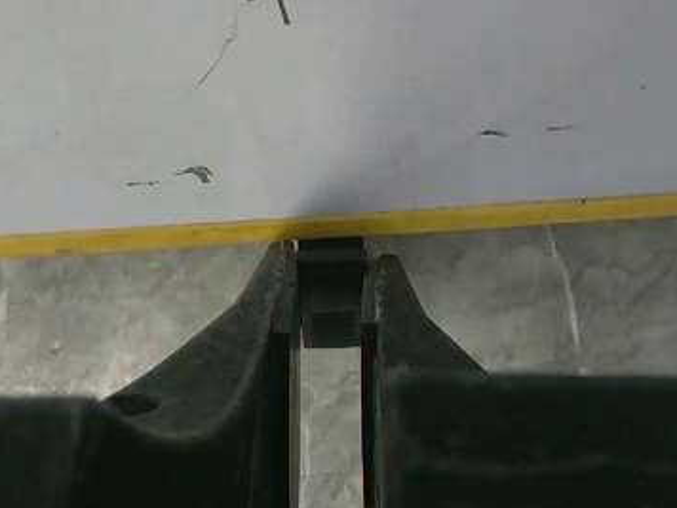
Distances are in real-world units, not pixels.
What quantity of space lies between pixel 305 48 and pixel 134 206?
4.4 centimetres

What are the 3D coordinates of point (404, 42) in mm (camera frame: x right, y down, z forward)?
(10, -33, 115)

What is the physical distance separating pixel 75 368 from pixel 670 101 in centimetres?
14.3

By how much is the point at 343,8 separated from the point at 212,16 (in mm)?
20

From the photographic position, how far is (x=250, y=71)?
0.118 metres

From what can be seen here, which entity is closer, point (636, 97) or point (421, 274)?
point (636, 97)

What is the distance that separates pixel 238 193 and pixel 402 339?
50 mm

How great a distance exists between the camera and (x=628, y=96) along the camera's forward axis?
12.1 centimetres

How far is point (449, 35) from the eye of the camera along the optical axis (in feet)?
0.373

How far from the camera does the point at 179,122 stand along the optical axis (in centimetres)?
12.5

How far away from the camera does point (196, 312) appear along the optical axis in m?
0.178

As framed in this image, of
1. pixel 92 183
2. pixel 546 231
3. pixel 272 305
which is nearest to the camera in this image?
pixel 272 305

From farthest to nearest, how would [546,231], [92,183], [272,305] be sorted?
[546,231] → [92,183] → [272,305]

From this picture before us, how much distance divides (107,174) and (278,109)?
0.033m

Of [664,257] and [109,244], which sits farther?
[664,257]

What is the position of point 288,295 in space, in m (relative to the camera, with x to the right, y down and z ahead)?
(-0.008, 0.006, 0.117)

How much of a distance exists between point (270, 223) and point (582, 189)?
57 millimetres

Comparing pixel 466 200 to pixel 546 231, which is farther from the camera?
pixel 546 231

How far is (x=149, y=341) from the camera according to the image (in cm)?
18.0

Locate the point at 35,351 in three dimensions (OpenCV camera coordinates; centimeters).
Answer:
(-7.1, 2.2, 18.2)

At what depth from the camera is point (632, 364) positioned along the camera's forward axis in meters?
0.176

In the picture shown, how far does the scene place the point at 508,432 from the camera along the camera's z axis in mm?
34

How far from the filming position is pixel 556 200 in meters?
0.136
